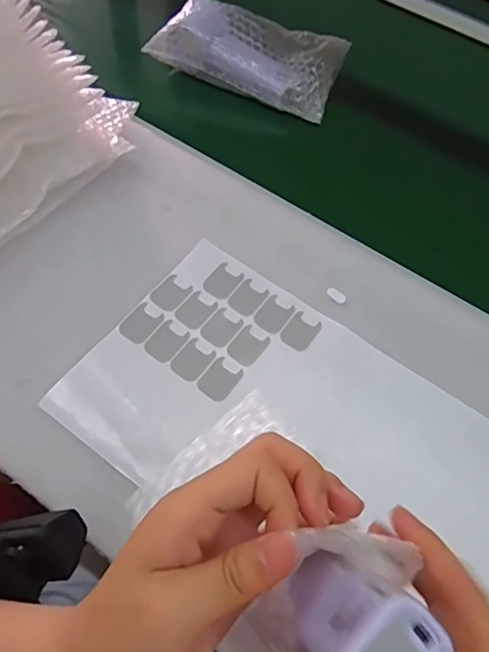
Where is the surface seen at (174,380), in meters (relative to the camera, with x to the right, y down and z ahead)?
(-0.054, 0.042, 0.388)

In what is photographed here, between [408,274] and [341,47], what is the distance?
27.5cm

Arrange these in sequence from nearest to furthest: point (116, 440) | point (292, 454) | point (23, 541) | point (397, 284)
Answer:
1. point (292, 454)
2. point (23, 541)
3. point (116, 440)
4. point (397, 284)

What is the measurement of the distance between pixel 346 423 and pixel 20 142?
34.5 centimetres

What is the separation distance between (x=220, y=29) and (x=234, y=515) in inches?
20.55

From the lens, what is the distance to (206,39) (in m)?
0.542

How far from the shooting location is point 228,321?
415 mm

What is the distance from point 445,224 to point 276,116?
0.752ft

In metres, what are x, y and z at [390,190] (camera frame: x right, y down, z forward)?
(0.167, -0.156, 0.575)

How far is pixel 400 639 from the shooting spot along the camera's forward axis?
16.1cm

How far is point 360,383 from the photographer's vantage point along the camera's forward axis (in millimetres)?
389

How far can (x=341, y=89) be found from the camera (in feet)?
1.862

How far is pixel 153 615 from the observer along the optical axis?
0.571 feet

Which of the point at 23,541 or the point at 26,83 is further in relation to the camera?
the point at 26,83

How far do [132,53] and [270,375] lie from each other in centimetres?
92.1

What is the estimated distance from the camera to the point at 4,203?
0.399 metres

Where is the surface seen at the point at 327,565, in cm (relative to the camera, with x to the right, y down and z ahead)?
(3.7, 10.5, 22.5)

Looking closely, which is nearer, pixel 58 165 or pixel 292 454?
pixel 292 454

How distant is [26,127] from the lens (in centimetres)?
41.7

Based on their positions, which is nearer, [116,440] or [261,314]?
[116,440]

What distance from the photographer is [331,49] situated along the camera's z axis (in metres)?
0.540

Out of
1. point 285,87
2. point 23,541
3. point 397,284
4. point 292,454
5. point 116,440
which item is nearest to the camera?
point 292,454

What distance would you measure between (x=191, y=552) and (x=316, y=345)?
0.793ft
